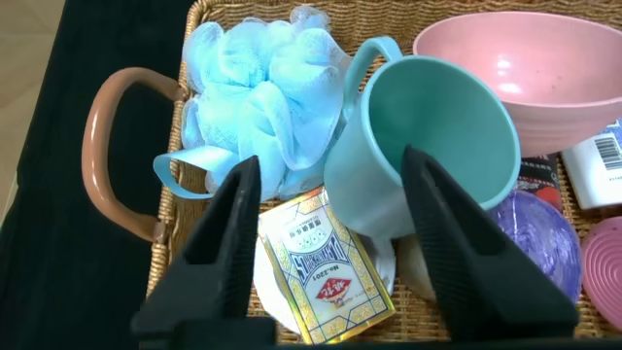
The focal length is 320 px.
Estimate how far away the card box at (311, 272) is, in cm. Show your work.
Actual size ≈ 6.1 cm
Opposite edges: (281, 288), (362, 247)
Size in pixels = √((362 − 281)² + (288 − 247)²) = 91 px
Depth = focal length × actual size ÷ size in pixels = 320 × 6.1 ÷ 91 = 21.5 cm
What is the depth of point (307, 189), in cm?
22.4
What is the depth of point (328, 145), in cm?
20.5
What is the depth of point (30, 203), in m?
0.30
